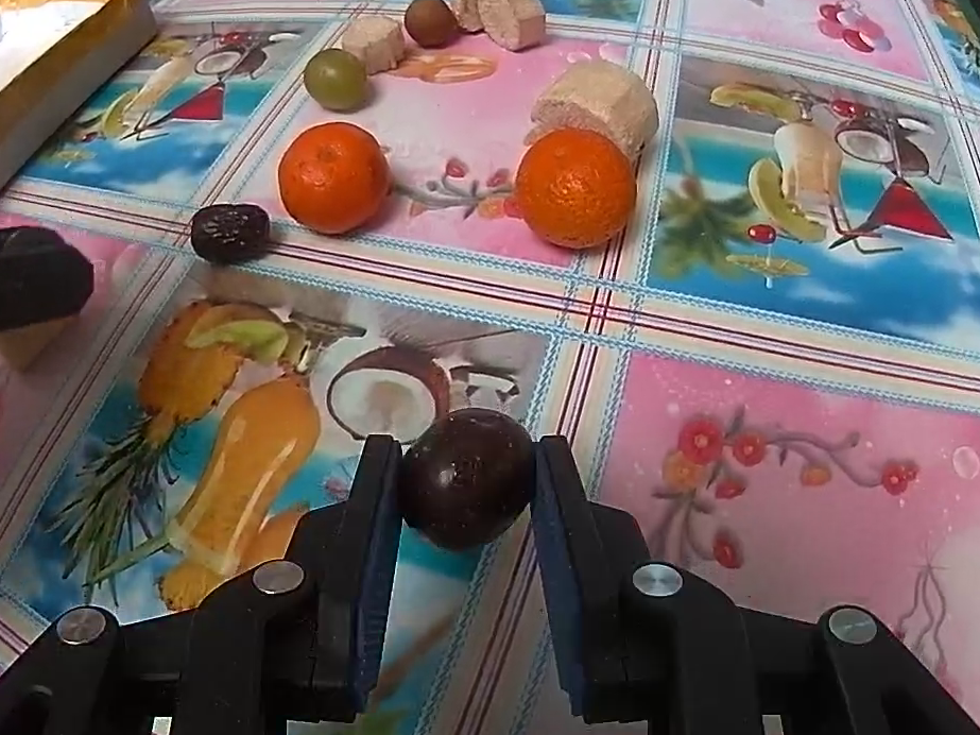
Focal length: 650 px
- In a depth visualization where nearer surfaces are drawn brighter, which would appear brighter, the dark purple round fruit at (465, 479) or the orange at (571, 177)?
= the dark purple round fruit
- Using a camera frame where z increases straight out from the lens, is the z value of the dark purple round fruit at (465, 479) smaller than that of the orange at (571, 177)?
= yes
